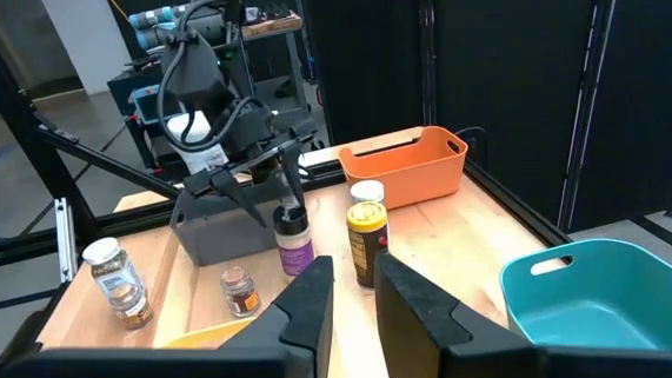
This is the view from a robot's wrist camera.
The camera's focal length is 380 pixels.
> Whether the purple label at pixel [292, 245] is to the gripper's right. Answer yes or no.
no
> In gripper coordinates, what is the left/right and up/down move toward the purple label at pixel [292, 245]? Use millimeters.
43 mm to the left and 163 mm down
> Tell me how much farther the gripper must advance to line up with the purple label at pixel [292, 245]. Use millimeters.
roughly 339 mm
